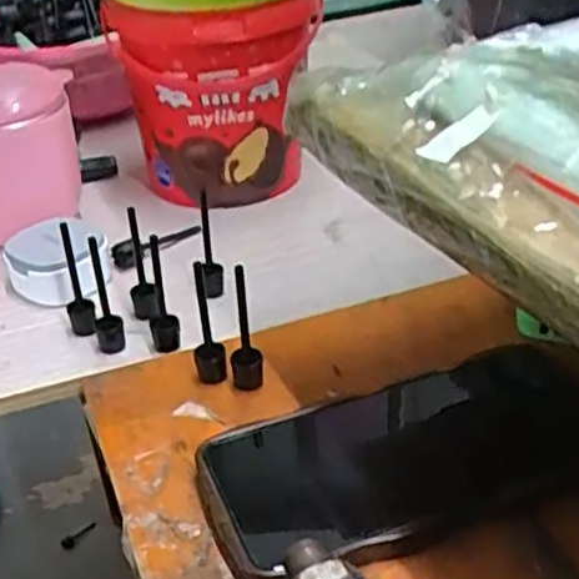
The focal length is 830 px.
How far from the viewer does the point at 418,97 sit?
295mm

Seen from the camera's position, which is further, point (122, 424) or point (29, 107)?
point (29, 107)

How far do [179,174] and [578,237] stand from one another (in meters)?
0.36

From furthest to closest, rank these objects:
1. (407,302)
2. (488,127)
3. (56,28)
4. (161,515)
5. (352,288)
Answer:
1. (56,28)
2. (352,288)
3. (407,302)
4. (161,515)
5. (488,127)

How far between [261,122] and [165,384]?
198 millimetres

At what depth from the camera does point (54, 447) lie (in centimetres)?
128.7

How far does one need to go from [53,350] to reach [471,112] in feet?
0.83

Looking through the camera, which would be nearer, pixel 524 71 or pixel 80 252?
pixel 524 71

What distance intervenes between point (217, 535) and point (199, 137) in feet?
0.91

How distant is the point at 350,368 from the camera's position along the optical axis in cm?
39.4

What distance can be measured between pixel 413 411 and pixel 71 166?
27.1cm

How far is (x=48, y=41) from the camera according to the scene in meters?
0.62

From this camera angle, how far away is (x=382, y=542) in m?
0.30

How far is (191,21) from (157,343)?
0.605 ft

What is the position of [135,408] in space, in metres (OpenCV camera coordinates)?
(-0.072, 0.055, 0.380)

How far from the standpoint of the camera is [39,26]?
64.2 cm

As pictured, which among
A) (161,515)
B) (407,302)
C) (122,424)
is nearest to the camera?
(161,515)

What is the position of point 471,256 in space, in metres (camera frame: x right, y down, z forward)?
(0.053, -0.009, 0.249)

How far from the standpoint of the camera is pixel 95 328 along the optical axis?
426mm

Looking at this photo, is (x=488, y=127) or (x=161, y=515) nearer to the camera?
(x=488, y=127)

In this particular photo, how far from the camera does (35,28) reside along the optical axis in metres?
0.65

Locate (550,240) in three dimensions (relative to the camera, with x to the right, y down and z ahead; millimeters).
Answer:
(69, -13, 227)

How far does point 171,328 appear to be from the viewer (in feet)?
1.37
